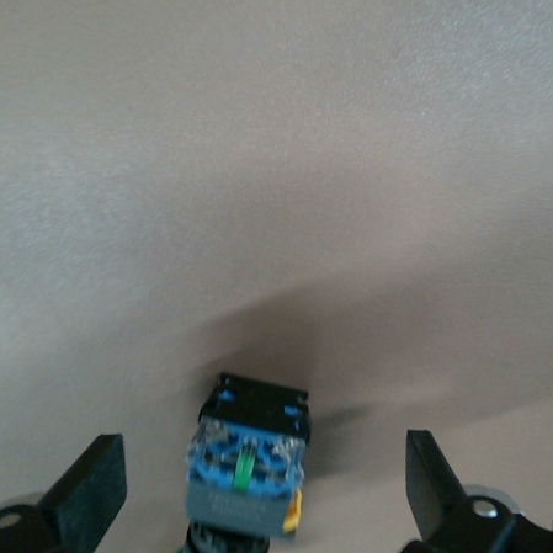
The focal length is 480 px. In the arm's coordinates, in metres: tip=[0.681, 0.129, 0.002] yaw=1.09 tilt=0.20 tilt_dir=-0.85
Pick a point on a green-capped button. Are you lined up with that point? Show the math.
Green-capped button: at (246, 469)
Spot straight below the gripper: (268, 443)
Offset right in the picture ≈ -0.004 m
Offset up in the picture ≈ 0.004 m
Picture right, in the arm's axes = (cos(yaw), sin(yaw)) = (cos(1.09), sin(1.09)) = (0.462, 0.887)
Picture up, in the arm's axes = (-sin(yaw), cos(yaw)) = (-0.887, 0.462)
Move = offset right × picture right + offset up × picture up = -0.004 × (0.462, 0.887) + 0.004 × (-0.887, 0.462) = (-0.005, -0.002) m
New position = tip + move = (0.681, 0.129) + (-0.005, -0.002) = (0.676, 0.127) m
Distance to move = √((-0.005)² + (-0.002)²) = 0.005 m
Lined up (within 0.02 m)? 0.005 < 0.02, so yes
